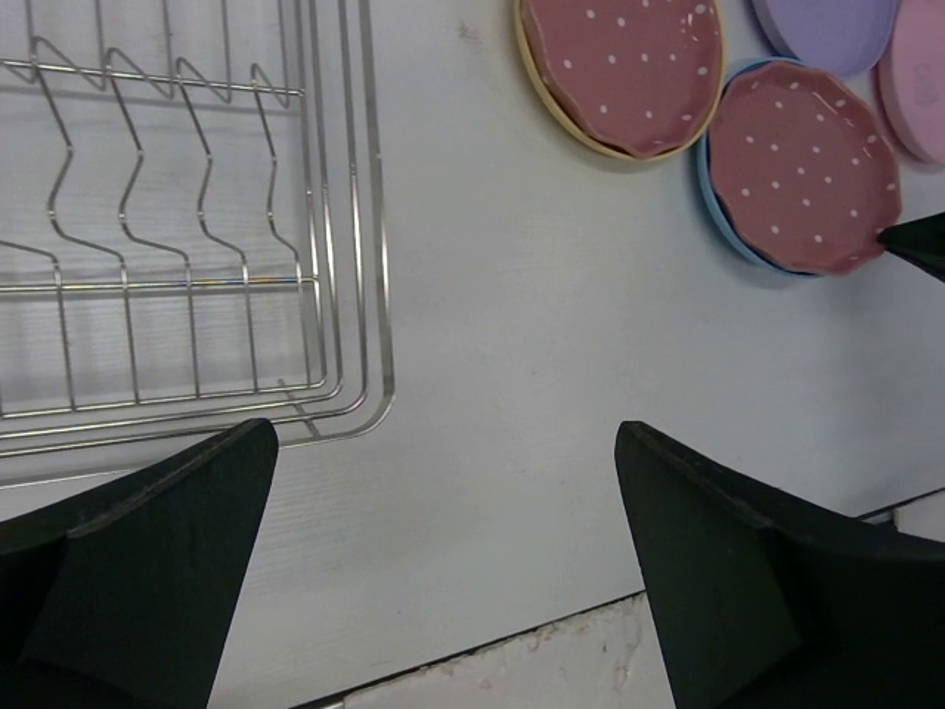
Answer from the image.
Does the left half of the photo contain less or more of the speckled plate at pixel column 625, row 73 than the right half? less
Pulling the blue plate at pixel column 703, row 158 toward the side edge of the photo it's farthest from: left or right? left
